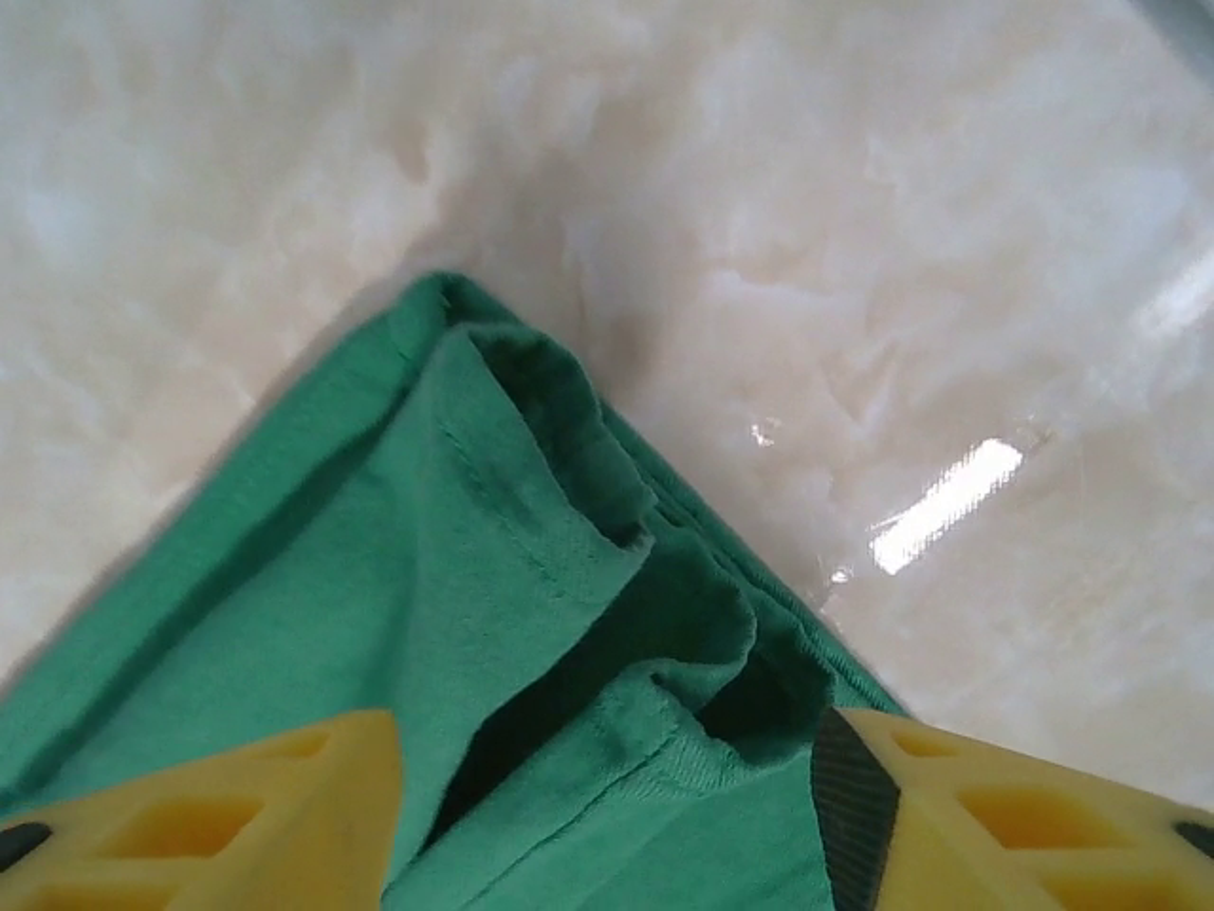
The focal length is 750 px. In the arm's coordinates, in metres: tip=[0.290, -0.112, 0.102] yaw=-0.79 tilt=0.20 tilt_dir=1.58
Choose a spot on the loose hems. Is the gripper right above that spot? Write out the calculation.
Loose hems: pixel (626, 570)
Going straight down, the gripper lands at: (659, 513)
Gap right in the picture ~ -0.003 m
Gap up in the picture ~ 0.007 m (as if seen from straight overhead; perspective puts the point's pixel below the landing spot)
Picture right, in the arm's axes = (cos(yaw), sin(yaw)) = (cos(-0.79), sin(-0.79)) = (0.704, -0.710)
Picture up, in the arm's axes = (-sin(yaw), cos(yaw)) = (0.710, 0.704)
Move = gap right * picture right + gap up * picture up = -0.003 * (0.704, -0.710) + 0.007 * (0.710, 0.704) = (0.003, 0.007) m
Goal = tip + move = (0.290, -0.112) + (0.003, 0.007) = (0.293, -0.105) m
Length of the move = sqrt(0.003**2 + 0.007**2) = 0.008 m
Lined up (within 0.02 m)? 0.008 < 0.02, so yes
